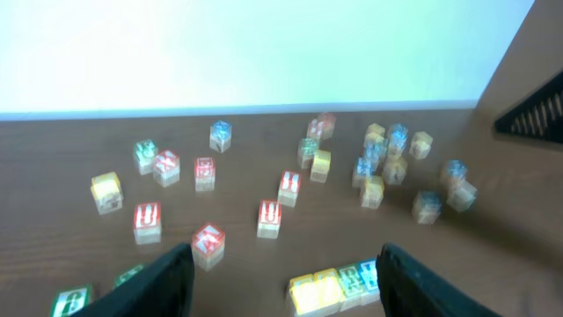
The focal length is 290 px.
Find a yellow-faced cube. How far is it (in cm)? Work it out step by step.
Pixel: (106, 186)
Edges: (101, 175), (113, 211)
Size in the image = √((113 - 101)² + (211 - 175)²) = 38 px
Physical size ≈ 5.2 cm
Depth = focal length × physical size / size in the image = 290 × 5.2 / 38 = 39.7 cm
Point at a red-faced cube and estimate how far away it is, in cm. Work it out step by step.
Pixel: (270, 210)
Edges: (267, 238), (271, 201)
Size in the image = √((271 - 267)² + (238 - 201)²) = 37 px
Physical size ≈ 5.2 cm
Depth = focal length × physical size / size in the image = 290 × 5.2 / 37 = 40.8 cm
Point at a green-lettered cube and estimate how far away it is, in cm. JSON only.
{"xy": [73, 299], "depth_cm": 27.4}
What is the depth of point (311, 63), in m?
0.67
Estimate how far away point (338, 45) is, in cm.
66.0
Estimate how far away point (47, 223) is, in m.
0.37
